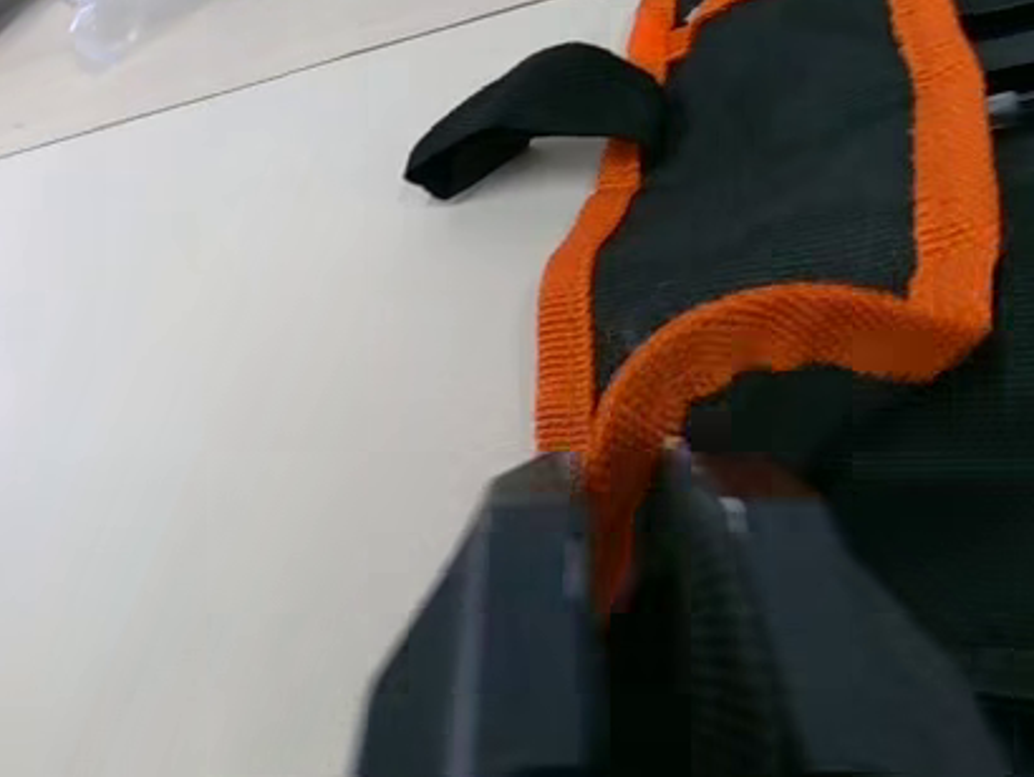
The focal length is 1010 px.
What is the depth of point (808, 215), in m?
0.13
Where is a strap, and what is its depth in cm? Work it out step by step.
Pixel: (576, 89)
Edge pixels: (419, 142), (657, 85)
Size in the image = sqrt((657 - 419)^2 + (142 - 85)^2) = 245 px
Physical size: about 4.4 cm
Depth = focal length * physical size / size in the image = 1010 * 4.4 / 245 = 18.1 cm
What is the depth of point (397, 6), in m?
0.25
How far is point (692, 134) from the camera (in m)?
0.16
